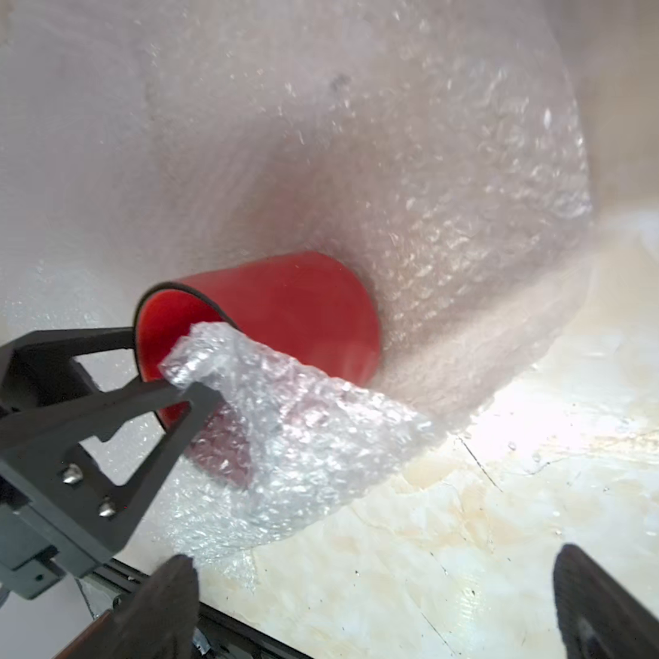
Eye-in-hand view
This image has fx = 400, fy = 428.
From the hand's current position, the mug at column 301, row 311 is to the left.
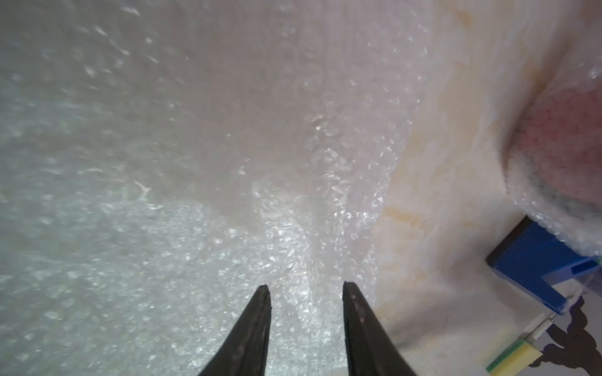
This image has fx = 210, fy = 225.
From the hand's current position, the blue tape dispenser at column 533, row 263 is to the right.
